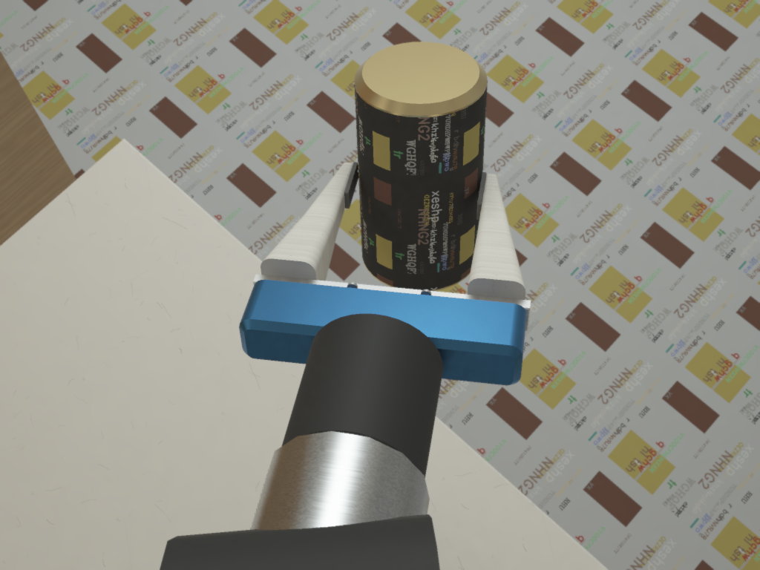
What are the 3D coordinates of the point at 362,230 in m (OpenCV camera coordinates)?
(-0.010, -0.030, 0.590)

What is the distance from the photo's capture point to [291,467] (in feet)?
1.30

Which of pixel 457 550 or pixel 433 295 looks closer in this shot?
pixel 433 295

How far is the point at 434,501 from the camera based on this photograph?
782 millimetres

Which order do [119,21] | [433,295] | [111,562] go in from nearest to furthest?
[433,295], [111,562], [119,21]

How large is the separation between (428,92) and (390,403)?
6.75 inches

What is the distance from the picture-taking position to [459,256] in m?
0.58

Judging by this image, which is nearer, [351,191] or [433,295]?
[433,295]

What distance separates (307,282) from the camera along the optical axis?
1.642 ft

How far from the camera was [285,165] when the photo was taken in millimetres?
1695

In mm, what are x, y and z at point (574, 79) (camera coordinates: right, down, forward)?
(314, -334, 1747)

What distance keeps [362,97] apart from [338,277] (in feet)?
3.62

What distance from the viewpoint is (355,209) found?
1665mm

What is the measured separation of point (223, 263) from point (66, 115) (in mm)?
991

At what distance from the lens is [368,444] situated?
39.9cm

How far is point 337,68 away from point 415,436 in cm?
140.3

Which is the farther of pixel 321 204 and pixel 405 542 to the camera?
pixel 321 204

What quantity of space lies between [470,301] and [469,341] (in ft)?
0.08

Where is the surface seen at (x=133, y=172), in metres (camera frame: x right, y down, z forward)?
(-0.202, -0.092, 0.883)

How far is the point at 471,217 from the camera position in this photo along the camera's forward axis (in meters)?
0.57

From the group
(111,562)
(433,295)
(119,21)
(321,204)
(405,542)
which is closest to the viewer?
(405,542)

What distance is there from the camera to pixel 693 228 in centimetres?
164.7

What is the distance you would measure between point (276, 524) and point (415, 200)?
217mm
